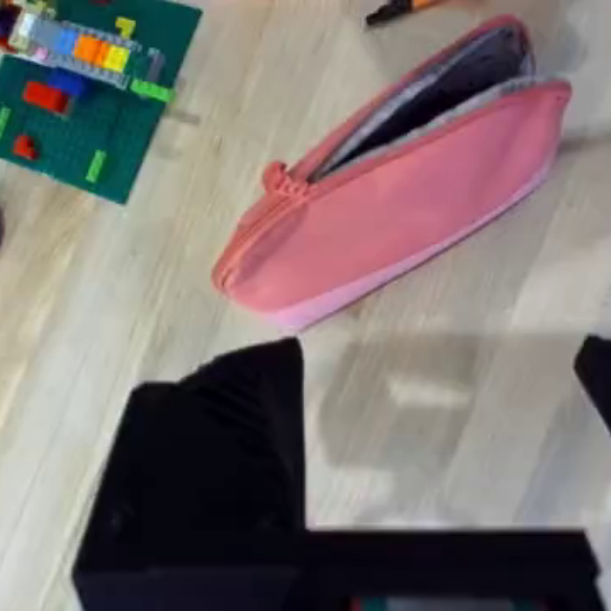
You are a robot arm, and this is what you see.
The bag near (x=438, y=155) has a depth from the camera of 33.2 cm.
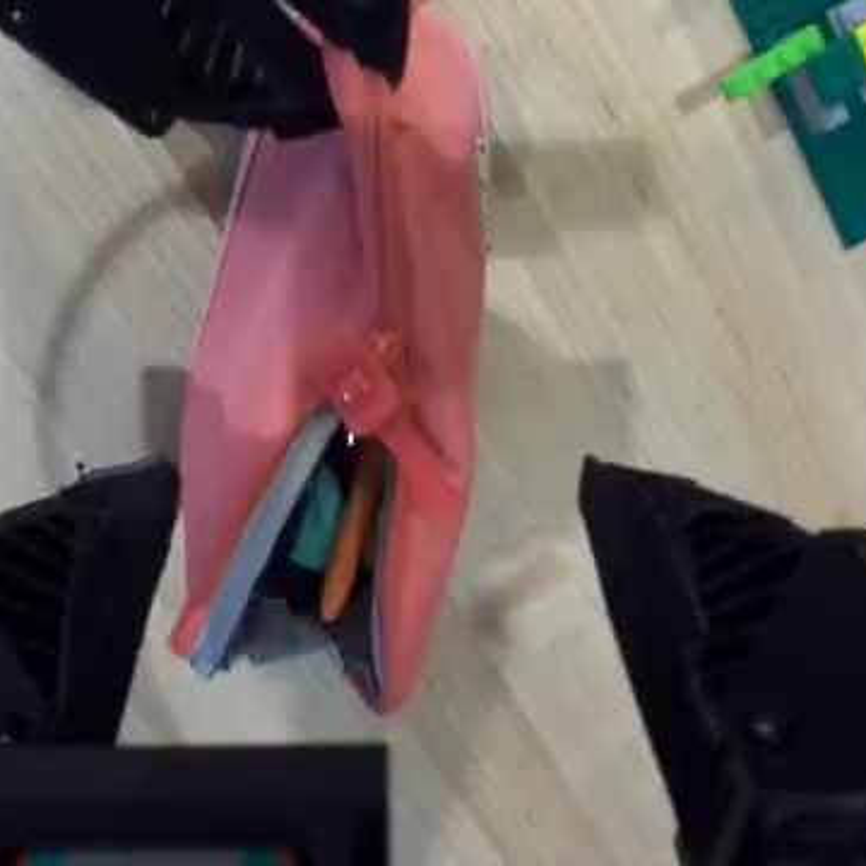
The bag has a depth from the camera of 25.0 cm.
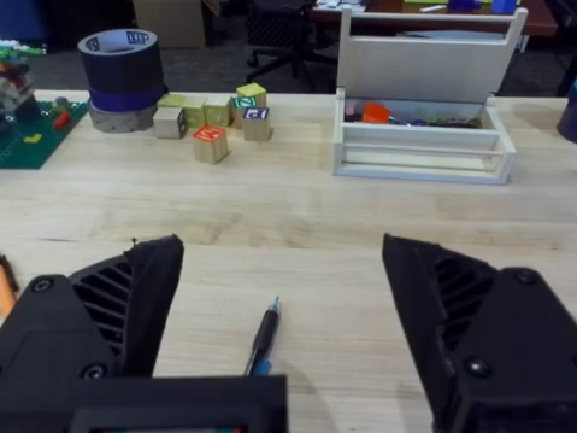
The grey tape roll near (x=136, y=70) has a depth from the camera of 52.2 cm.
